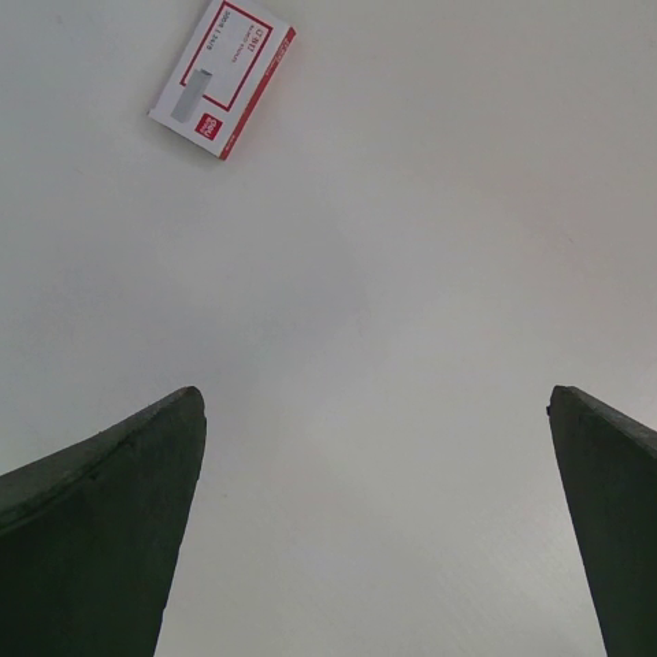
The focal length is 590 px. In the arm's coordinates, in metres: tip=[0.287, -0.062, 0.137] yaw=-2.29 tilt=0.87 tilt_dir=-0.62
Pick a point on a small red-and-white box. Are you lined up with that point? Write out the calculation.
Small red-and-white box: pixel (241, 40)
Where the gripper would land if lowered straight down: (413, 366)
Gap right in the image ≈ -0.077 m
Gap up in the image ≈ 0.150 m
Image right, in the arm's axes = (cos(yaw), sin(yaw)) = (cos(-2.29), sin(-2.29)) = (-0.659, -0.752)
Image up, in the arm's axes = (-sin(yaw), cos(yaw)) = (0.752, -0.659)
Move = gap right × image right + gap up × image up = -0.077 × (-0.659, -0.752) + 0.150 × (0.752, -0.659) = (0.164, -0.041) m
Target = tip + move = (0.287, -0.062) + (0.164, -0.041) = (0.451, -0.103) m
Length of the move = √(0.164² + (-0.041)²) = 0.169 m
Lined up (within 0.02 m)? 0.169 ≥ 0.02, so no
